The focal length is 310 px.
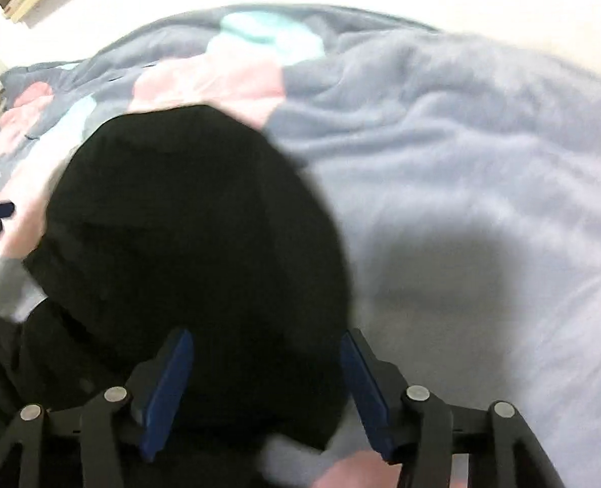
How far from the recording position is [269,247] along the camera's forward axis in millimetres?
167

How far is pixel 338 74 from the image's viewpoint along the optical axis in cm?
23.5

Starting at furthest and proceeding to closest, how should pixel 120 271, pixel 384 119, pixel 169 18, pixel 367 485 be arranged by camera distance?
pixel 169 18, pixel 384 119, pixel 120 271, pixel 367 485

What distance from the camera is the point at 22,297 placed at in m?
0.210

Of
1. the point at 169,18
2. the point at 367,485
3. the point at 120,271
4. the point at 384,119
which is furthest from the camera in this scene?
the point at 169,18

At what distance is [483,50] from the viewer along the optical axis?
201mm

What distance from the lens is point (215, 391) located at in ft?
0.464

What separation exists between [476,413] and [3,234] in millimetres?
468

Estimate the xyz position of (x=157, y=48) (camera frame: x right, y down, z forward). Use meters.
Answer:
(-0.187, -0.272, 0.333)

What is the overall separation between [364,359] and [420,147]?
152mm

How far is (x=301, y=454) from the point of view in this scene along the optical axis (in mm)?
132

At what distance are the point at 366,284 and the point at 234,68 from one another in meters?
0.249

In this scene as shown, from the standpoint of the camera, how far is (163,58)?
0.327 m

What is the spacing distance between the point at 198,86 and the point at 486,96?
27.1 centimetres

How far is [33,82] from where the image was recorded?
473 millimetres

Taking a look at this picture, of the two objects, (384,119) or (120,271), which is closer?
(120,271)

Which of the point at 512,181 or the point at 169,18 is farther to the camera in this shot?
the point at 169,18

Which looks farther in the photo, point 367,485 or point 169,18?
point 169,18

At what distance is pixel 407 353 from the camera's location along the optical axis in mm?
146

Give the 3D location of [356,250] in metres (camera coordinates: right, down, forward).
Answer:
(0.032, 0.003, 0.174)

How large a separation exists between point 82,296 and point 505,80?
34.5 cm

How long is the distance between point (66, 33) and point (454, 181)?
0.709 meters

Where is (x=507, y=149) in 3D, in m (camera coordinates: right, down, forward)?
(0.145, -0.066, 0.175)
